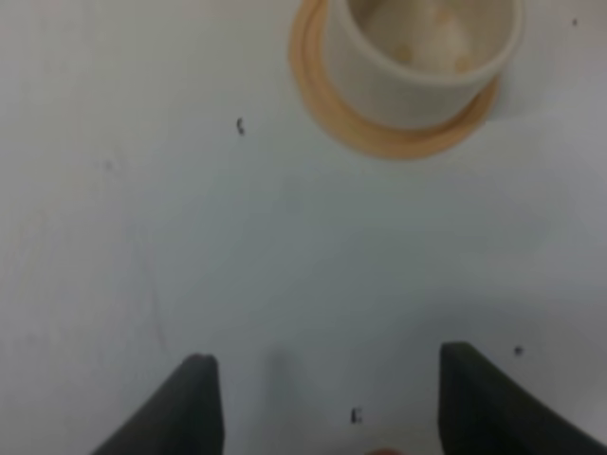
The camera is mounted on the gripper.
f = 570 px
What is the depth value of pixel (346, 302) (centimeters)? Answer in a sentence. Along the camera's viewing axis, pixel (346, 302) is 17.8 centimeters out.
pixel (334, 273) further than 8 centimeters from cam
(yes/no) yes
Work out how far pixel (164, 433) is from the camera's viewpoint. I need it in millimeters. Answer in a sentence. Pixel (164, 433) is at a depth of 87 millimeters.
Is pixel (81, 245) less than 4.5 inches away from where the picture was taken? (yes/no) no
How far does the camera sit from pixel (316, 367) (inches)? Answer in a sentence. Pixel (316, 367) has a depth from the camera of 6.8 inches.
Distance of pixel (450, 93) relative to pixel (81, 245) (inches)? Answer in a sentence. The Euclidean distance from pixel (81, 245) to pixel (450, 93) measures 4.6 inches.
